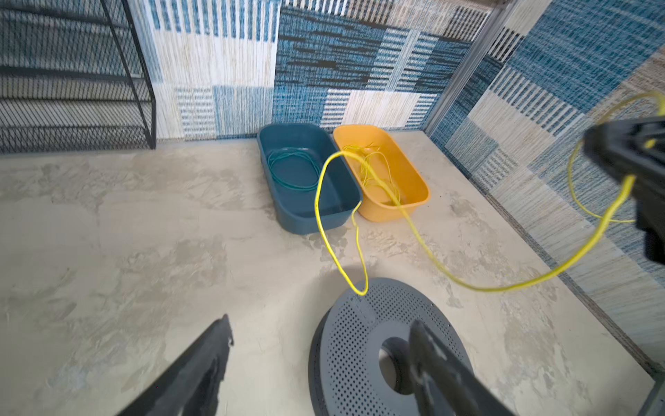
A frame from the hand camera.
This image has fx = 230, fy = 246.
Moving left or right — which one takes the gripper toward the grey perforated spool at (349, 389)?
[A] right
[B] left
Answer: A
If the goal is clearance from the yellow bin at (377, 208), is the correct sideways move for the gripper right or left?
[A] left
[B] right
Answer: A
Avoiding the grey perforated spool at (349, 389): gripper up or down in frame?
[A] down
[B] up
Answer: B
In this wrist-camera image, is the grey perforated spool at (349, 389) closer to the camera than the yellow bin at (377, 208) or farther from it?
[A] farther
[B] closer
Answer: B
